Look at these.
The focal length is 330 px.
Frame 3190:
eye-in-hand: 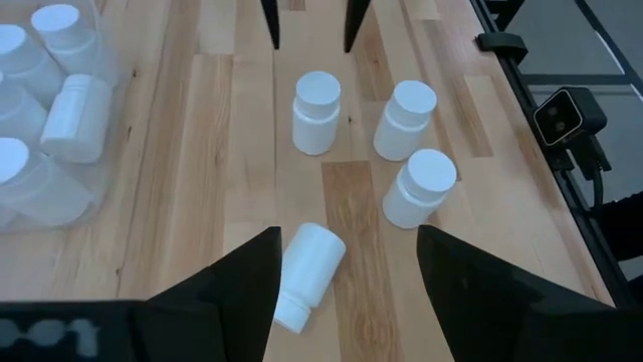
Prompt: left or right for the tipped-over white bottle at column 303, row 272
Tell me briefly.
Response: Confirmed: left.

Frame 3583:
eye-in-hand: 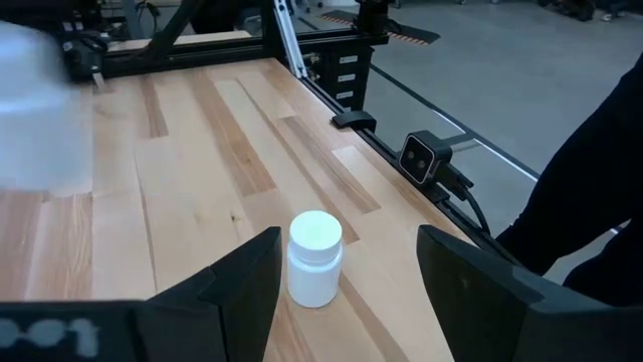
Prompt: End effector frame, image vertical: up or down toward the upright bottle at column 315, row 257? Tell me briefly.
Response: Direction: down.

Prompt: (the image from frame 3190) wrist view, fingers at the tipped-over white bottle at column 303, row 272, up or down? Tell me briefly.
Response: Looks like down.

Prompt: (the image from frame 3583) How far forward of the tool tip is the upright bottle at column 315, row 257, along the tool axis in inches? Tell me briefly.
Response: Something like 3.5 in.

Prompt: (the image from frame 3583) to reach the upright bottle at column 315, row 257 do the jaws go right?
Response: no

